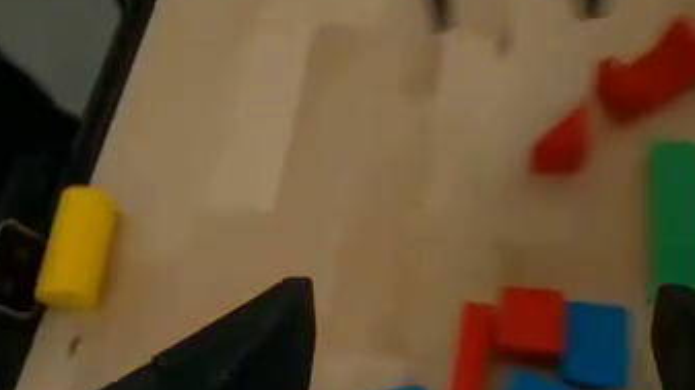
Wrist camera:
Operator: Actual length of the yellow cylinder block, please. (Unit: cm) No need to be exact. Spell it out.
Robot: Six centimetres
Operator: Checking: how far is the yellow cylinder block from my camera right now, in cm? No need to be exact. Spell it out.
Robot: Thirty-five centimetres
